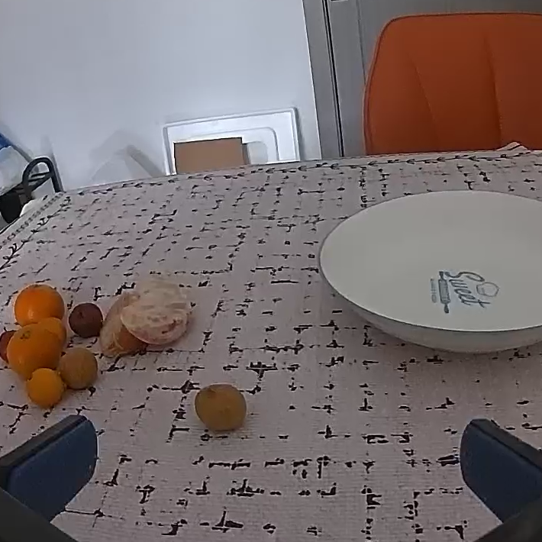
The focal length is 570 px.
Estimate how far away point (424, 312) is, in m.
0.377
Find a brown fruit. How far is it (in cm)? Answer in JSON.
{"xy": [79, 369], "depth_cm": 35.7}
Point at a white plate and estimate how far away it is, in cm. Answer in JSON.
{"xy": [465, 272], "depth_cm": 41.3}
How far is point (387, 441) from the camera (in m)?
0.288
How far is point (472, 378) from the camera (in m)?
0.319
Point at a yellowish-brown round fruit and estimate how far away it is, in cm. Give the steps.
Position in the image: (219, 403)
Edges: (196, 411), (245, 404)
Apparent size = √((245 − 196)² + (411 − 404)²) = 49 px
Actual size ≈ 2.8 cm
Depth = focal length × actual size / apparent size = 570 × 2.8 / 49 = 32.6 cm
